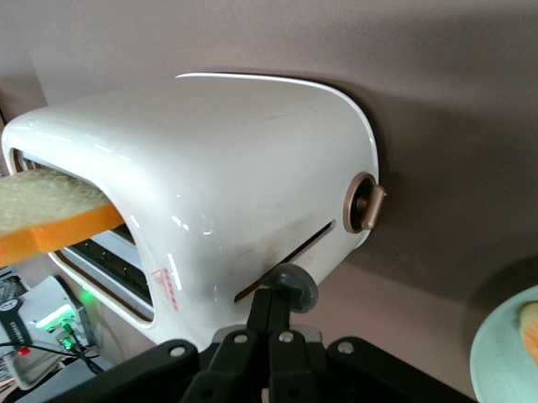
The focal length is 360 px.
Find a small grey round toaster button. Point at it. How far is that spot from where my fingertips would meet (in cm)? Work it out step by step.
Where the fingertips would meet: pixel (276, 303), depth ≈ 15.5 cm
Small grey round toaster button: pixel (296, 287), depth ≈ 15.0 cm
Ahead = object depth - fingertip depth = 15.0 - 15.5 = -0.5 cm
Right of the fingertips ≈ 0.9 cm
Down from the fingertips ≈ -0.8 cm
Straight-line distance = √(ahead² + right² + down²) = √((-0.5)² + 0.9² + (-0.8)²) = 1.3 cm
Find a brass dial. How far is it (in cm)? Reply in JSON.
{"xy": [362, 203], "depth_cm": 22.5}
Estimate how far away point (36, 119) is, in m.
0.211
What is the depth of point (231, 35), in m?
0.298
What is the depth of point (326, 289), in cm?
34.1
